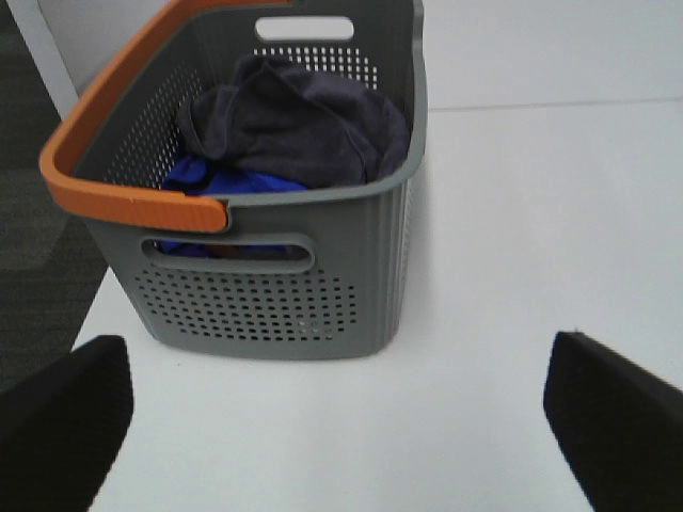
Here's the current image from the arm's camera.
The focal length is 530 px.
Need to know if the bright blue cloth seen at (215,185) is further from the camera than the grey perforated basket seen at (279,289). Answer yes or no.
yes
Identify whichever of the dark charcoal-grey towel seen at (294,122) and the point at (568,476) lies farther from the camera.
the dark charcoal-grey towel seen at (294,122)
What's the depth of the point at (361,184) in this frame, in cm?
50.5 cm
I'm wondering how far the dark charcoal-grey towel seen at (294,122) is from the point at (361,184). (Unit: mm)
96 mm
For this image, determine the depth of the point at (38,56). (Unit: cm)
52.2 cm
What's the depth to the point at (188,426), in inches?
16.7 in
